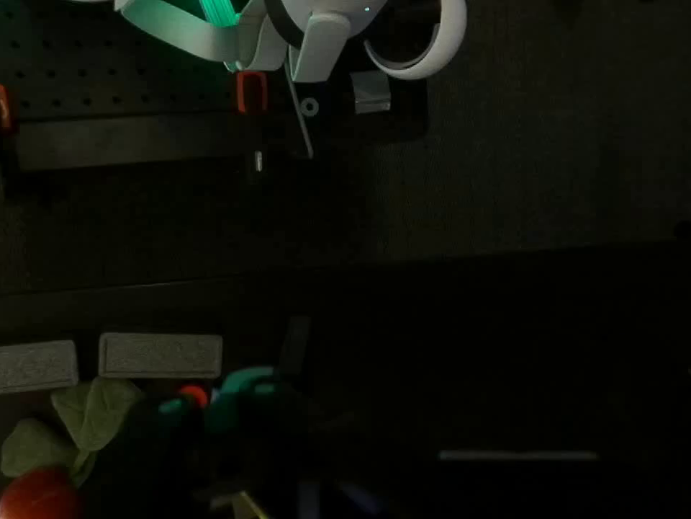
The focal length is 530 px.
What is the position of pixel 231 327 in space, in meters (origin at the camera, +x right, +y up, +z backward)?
(-0.127, -0.076, -0.592)

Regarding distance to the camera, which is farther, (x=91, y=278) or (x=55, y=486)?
(x=91, y=278)

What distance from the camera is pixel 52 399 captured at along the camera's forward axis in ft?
1.802

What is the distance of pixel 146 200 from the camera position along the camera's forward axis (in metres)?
1.296

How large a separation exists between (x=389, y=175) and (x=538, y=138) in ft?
1.384

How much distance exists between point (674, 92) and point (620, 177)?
280mm

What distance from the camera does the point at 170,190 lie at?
130.0 centimetres

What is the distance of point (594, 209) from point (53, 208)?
1.408 metres

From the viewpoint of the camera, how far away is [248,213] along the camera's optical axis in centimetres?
132.6

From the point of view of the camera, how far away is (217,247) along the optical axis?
1328 mm

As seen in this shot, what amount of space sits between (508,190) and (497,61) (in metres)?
0.333

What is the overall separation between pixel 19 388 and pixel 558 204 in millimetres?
1324

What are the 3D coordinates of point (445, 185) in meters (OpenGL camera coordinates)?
(0.263, 0.193, -1.377)

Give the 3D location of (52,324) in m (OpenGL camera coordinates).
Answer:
(-0.303, -0.068, -0.554)

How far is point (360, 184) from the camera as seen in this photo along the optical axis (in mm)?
1342

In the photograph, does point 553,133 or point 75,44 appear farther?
point 553,133

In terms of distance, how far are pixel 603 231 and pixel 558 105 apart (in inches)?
14.94

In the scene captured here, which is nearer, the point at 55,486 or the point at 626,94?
the point at 55,486

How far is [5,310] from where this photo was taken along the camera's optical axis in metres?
0.546

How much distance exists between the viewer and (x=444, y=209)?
1388 mm

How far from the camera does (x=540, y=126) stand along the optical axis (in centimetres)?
140.0
